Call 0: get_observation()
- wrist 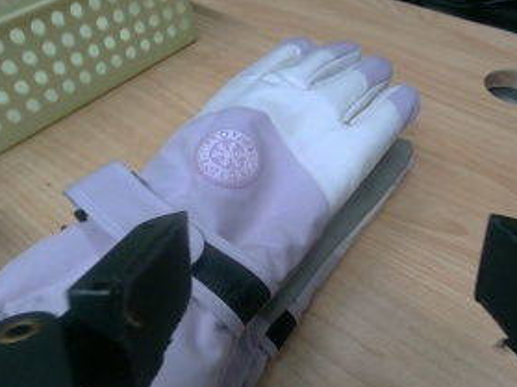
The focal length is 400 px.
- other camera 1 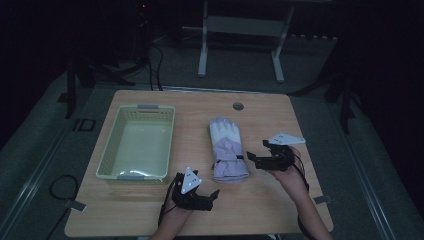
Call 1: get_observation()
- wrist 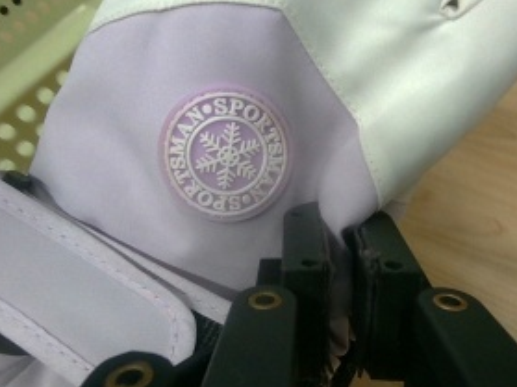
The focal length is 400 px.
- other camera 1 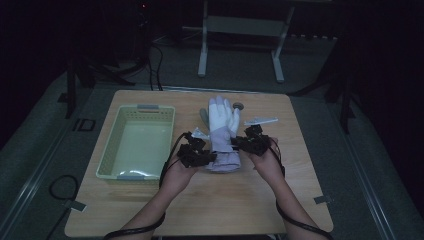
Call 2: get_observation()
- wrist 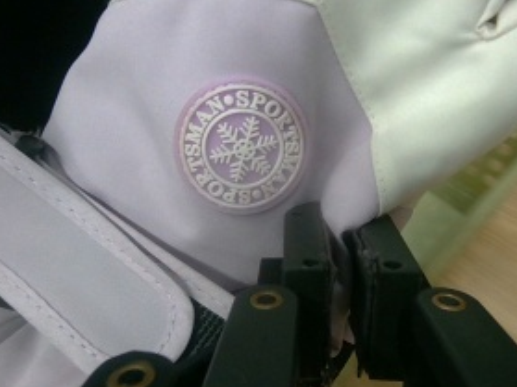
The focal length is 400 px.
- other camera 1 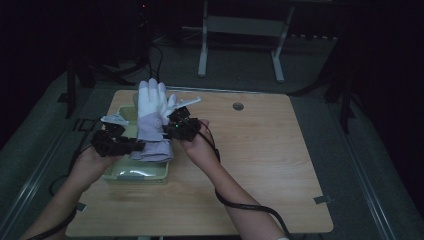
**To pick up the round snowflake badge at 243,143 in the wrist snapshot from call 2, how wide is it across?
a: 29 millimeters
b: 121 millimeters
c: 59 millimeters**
a

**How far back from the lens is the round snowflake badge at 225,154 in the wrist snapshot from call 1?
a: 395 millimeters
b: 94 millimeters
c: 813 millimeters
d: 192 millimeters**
b

